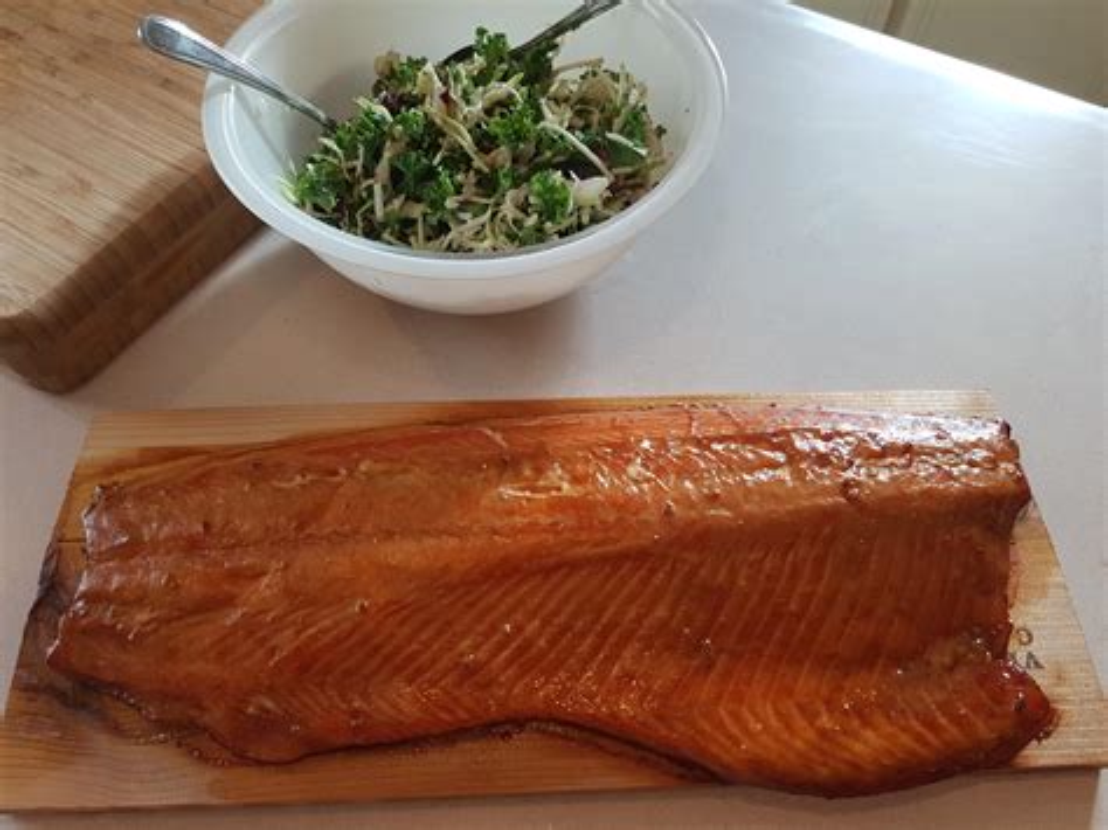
Side to side, the width of the smoked salmon fillet is about 13.2 centimeters.
The span of the smoked salmon fillet along its longest direction is 38.7 centimeters.
